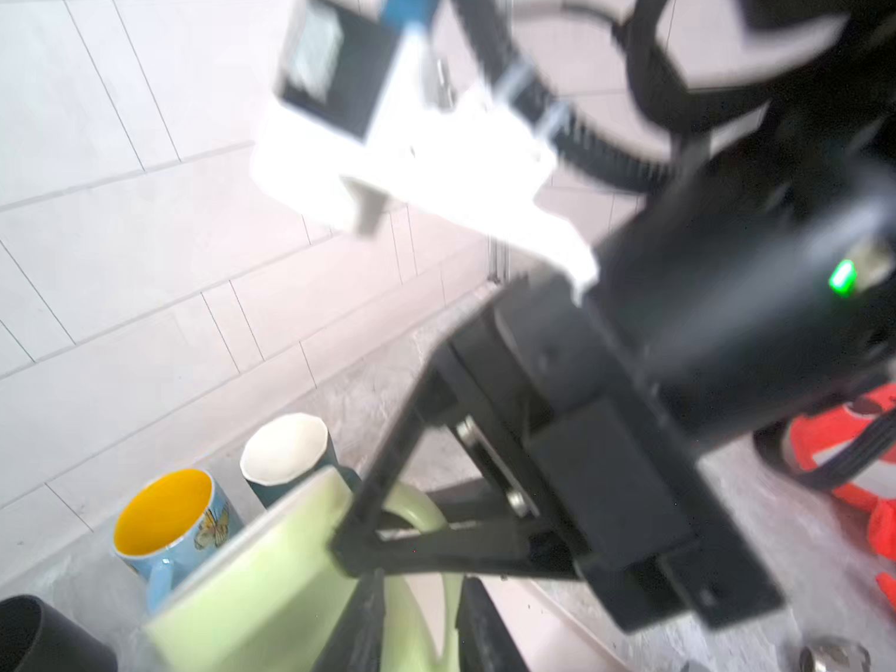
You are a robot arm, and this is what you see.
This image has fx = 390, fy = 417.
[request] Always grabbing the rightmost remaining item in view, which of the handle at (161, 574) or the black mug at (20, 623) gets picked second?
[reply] the black mug
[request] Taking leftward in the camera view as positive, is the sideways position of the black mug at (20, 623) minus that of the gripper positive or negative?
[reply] positive
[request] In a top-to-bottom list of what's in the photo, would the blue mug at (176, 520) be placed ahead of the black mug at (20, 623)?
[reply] yes
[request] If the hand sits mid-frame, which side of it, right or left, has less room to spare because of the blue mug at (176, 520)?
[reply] left
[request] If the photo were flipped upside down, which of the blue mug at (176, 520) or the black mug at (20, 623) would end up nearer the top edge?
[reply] the black mug
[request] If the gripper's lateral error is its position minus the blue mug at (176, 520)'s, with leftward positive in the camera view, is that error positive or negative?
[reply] negative
